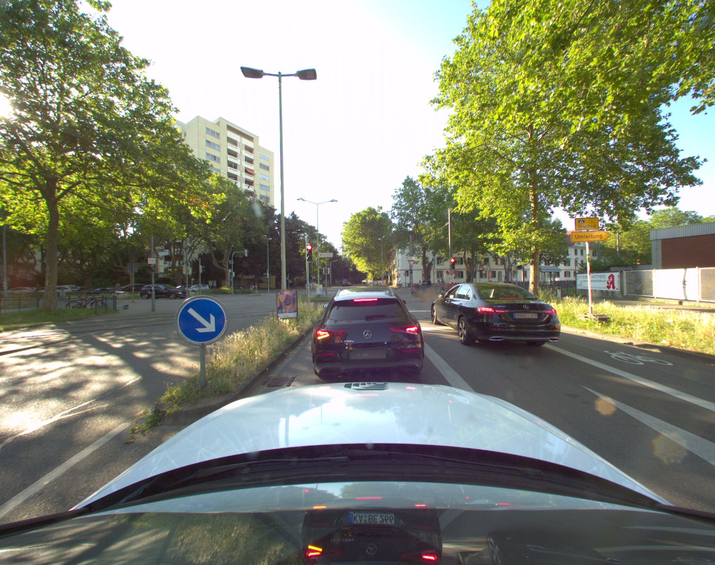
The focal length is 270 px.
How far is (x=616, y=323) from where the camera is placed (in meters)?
7.69

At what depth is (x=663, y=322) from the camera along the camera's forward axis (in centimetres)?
750

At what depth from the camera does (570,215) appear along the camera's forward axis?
56.9ft

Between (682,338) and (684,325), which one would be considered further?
(684,325)

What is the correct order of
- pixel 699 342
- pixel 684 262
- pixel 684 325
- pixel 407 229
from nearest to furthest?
pixel 699 342, pixel 684 325, pixel 684 262, pixel 407 229

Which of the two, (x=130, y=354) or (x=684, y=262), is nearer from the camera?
(x=130, y=354)

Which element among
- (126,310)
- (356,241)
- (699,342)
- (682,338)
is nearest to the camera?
(699,342)

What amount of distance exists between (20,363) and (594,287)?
96.6ft

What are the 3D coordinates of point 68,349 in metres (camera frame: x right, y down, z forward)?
(-7.63, 1.77, 6.94)

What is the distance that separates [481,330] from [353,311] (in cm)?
300

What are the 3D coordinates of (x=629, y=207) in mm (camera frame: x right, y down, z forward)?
(13932, -3783, 13970)

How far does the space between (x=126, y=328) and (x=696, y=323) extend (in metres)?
17.5

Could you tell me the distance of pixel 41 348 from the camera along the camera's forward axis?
7204 millimetres

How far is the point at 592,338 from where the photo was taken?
689cm

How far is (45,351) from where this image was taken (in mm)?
6856

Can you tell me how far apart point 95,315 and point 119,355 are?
1130 centimetres

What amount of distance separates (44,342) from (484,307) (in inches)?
472

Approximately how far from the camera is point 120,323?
11468mm

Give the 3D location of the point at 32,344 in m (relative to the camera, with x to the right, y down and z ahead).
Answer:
(-9.32, 1.76, 7.55)

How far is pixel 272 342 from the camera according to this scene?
5.86m

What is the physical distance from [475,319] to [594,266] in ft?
87.8

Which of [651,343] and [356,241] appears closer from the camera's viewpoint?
[651,343]

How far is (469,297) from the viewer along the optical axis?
20.9 feet
